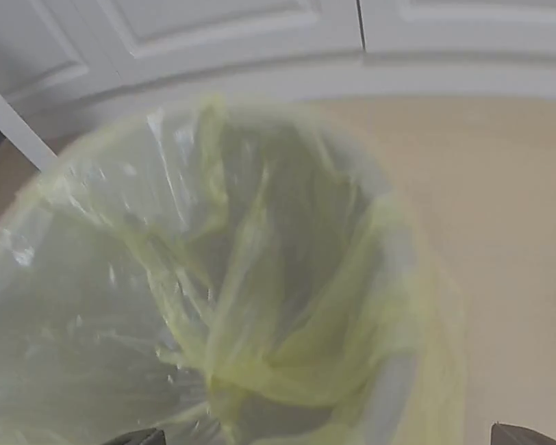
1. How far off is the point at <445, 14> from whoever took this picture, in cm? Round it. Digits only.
38
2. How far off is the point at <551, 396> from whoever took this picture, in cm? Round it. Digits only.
24
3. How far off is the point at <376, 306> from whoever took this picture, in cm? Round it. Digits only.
10
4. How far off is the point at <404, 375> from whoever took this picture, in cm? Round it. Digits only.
9
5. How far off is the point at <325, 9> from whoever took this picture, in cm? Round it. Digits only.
42
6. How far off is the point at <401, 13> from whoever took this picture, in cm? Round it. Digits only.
40
